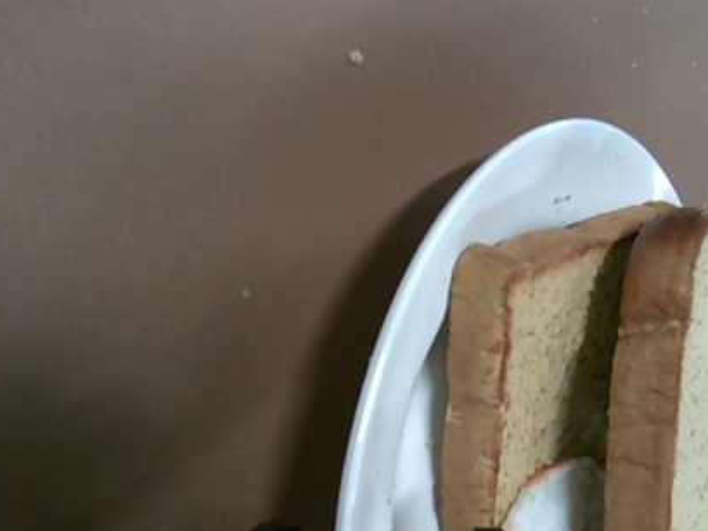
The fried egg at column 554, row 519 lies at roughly 18.9 cm from the camera.
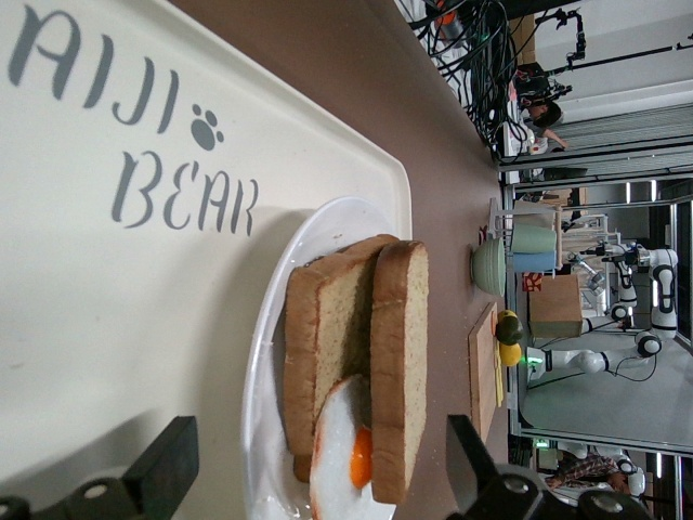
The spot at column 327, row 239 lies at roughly 23.3 cm from the camera.
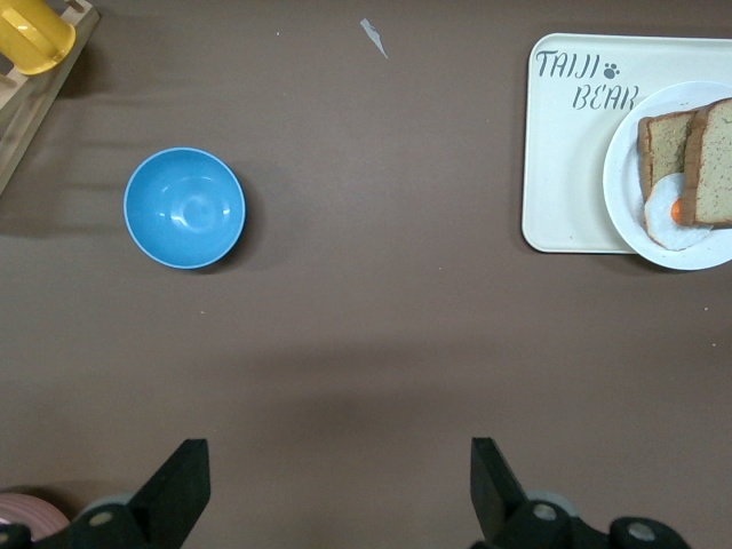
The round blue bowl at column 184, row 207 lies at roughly 53.2 cm from the camera.
